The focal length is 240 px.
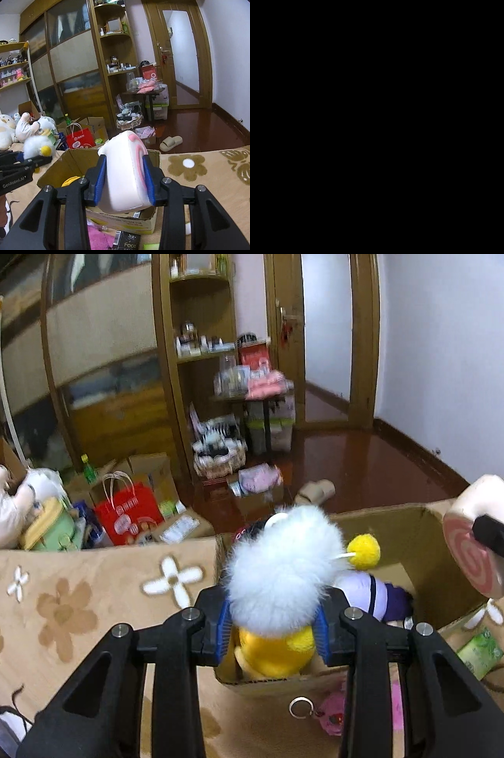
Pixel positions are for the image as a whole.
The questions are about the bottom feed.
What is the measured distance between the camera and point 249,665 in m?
0.178

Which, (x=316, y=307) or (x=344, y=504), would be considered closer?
(x=344, y=504)

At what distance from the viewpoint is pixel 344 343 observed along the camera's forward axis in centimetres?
146.0

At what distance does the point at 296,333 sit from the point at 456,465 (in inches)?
55.56

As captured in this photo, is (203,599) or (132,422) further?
(132,422)

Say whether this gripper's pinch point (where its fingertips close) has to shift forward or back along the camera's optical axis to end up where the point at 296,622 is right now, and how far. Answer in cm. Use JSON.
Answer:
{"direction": "back", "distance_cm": 4.8}

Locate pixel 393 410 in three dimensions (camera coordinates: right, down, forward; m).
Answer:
(1.147, -0.796, 1.615)

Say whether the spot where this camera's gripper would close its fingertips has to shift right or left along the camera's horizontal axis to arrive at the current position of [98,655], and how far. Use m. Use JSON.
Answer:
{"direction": "left", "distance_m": 0.059}

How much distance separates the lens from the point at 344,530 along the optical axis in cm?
24.2

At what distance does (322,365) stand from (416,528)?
178.7 centimetres

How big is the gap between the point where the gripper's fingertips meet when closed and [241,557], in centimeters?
5.1

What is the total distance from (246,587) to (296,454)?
155.5cm

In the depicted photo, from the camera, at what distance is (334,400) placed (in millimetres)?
1779

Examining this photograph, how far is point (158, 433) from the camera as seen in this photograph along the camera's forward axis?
1183mm

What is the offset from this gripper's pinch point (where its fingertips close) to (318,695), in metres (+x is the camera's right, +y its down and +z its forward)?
(0.053, 0.160, 0.052)

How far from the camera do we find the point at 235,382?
1055 millimetres

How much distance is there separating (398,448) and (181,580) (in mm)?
1865

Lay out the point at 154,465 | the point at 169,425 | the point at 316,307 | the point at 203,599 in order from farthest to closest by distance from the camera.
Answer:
the point at 316,307, the point at 169,425, the point at 154,465, the point at 203,599

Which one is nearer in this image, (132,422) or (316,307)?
(132,422)

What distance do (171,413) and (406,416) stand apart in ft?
5.386

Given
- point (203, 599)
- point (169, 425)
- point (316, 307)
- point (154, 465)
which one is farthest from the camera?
point (316, 307)

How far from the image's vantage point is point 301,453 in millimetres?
1568

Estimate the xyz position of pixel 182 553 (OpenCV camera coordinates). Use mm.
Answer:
(-110, 74, 358)

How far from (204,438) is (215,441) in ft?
0.274

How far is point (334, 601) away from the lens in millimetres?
83

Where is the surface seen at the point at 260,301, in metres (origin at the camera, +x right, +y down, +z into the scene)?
(0.026, -1.407, 1.204)

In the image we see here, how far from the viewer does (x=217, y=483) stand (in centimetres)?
117.1
